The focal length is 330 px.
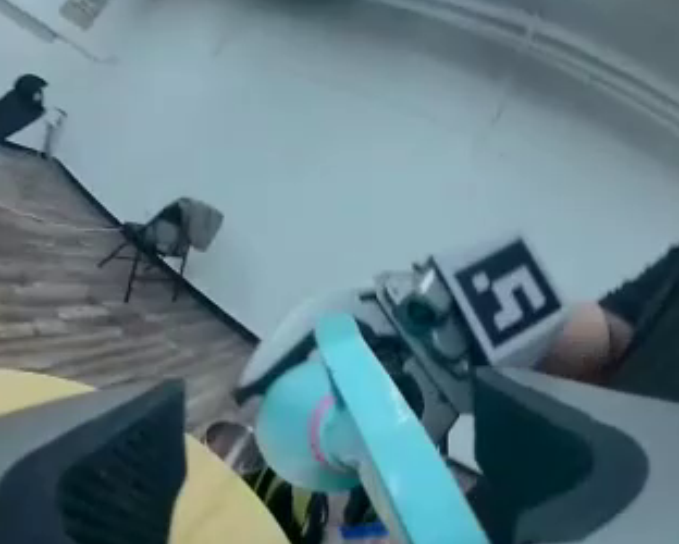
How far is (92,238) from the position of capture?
2610 millimetres

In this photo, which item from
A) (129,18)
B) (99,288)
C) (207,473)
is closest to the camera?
(207,473)

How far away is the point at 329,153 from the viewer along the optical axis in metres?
2.566

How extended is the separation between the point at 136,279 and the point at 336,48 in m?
2.700

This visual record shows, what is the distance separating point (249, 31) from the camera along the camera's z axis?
9.173 feet

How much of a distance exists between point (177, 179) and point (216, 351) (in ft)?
5.783

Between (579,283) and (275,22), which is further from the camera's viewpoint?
(275,22)

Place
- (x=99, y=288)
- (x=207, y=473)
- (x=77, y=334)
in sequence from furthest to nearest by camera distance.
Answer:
(x=99, y=288)
(x=77, y=334)
(x=207, y=473)

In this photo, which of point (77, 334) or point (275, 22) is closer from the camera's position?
point (77, 334)

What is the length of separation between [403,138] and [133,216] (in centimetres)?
283.8

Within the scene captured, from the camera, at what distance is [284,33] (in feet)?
8.838

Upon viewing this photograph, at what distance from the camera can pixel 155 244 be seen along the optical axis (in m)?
2.138

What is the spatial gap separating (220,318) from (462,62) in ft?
9.933

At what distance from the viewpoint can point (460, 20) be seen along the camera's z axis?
1.889 metres

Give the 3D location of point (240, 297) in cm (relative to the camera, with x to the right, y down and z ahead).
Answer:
(-84.5, 22.8, 277.7)

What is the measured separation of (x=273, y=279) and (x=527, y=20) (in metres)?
2.736

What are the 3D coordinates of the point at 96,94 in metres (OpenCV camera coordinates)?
(-3.298, -2.254, 3.380)

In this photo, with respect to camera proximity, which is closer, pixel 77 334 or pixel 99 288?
pixel 77 334

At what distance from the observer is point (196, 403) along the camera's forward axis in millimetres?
1742

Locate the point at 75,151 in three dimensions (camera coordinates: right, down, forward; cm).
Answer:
(-353.3, -146.7, 345.1)

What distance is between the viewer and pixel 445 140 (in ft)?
7.651

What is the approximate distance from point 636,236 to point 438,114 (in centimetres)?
181.6

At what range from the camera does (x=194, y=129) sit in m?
2.921
